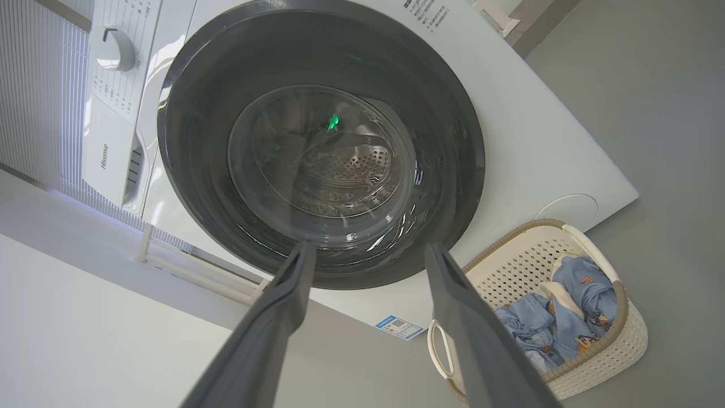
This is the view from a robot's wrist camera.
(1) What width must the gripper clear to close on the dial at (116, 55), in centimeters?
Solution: ~4 cm
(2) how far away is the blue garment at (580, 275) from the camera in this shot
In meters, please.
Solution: ~0.39 m
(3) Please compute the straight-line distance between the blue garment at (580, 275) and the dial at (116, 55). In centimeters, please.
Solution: ~68 cm
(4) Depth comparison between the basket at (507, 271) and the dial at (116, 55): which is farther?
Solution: The basket
